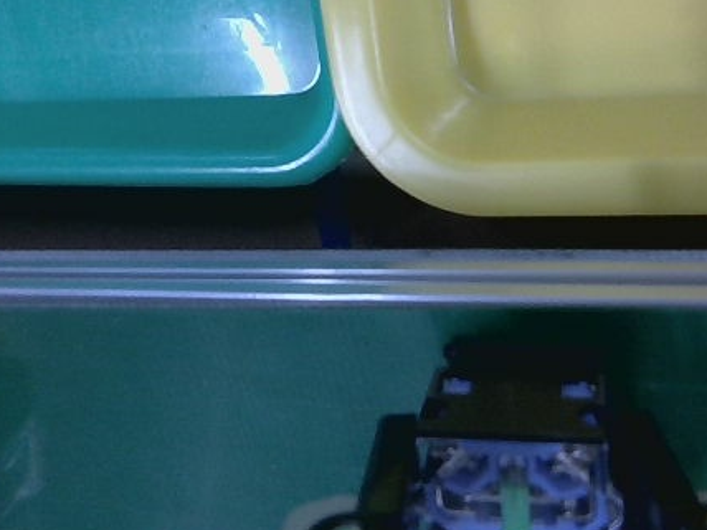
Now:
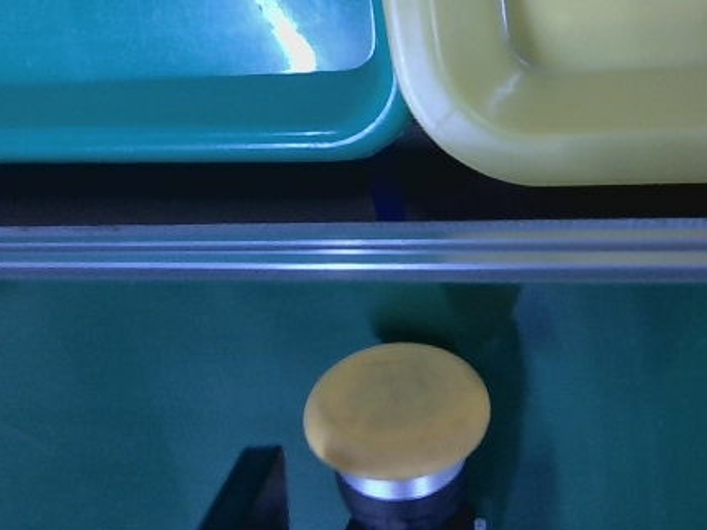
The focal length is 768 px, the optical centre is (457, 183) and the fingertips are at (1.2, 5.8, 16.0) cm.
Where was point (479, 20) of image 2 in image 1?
[425, 45]
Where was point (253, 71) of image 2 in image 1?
[198, 94]
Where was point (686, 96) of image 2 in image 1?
[634, 126]
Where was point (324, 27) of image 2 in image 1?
[270, 49]
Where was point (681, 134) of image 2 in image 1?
[626, 164]
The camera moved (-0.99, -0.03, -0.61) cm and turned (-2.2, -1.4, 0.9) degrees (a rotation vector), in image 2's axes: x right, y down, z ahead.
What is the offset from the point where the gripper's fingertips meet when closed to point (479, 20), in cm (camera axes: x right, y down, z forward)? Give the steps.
In image 1: (425, 45)
Lens distortion: small
Without the rotation = (425, 45) rotated by (2.2, 1.4, -0.9) degrees = (441, 15)
Shift in x = 441 - 479 = -38 px
Pixels from centre = 441 - 457 = -16 px
Depth = (focal length * move right - pixels from centre * move ahead) / shift = (768 * (-0.99) - (-16) * (-0.61)) / (-38) = (-760.32 - 9.76) / (-38) = -770.08 / (-38) = 20.3 cm
Right of the camera = (x - centre x) * depth / focal length = (479 - 457) * 20.3 / 768 = 0.6 cm
Down from the camera = (y - centre y) * depth / focal length = (20 - 183) * 20.3 / 768 = -4.3 cm
From the fingertips = (right, down, depth) - fingertips = (0.6, -4.3, 20.3) - (1.2, 5.8, 16.0) = (-0.6, -10.1, 4.3) cm
If I closed now, would that point be between the fingertips? no
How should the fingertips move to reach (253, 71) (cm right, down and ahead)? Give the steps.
In image 1: (198, 94)
Lens distortion: small
Without the rotation = (198, 94) rotated by (2.2, 1.4, -0.9) degrees = (216, 69)
Shift in x = 216 - 253 = -37 px
Pixels from centre = 216 - 457 = -241 px
Depth = (focal length * move right - pixels from centre * move ahead) / shift = (768 * (-0.99) - (-241) * (-0.61)) / (-37) = (-760.32 - 147.01) / (-37) = -907.33 / (-37) = 24.5 cm
Right of the camera = (x - centre x) * depth / focal length = (253 - 457) * 24.5 / 768 = -6.5 cm
Down from the camera = (y - centre y) * depth / focal length = (71 - 183) * 24.5 / 768 = -3.6 cm
From the fingertips = (right, down, depth) - fingertips = (-6.5, -3.6, 24.5) - (1.2, 5.8, 16.0) = (-7.7, -9.4, 8.5) cm
If I closed now, would that point be between the fingertips? no
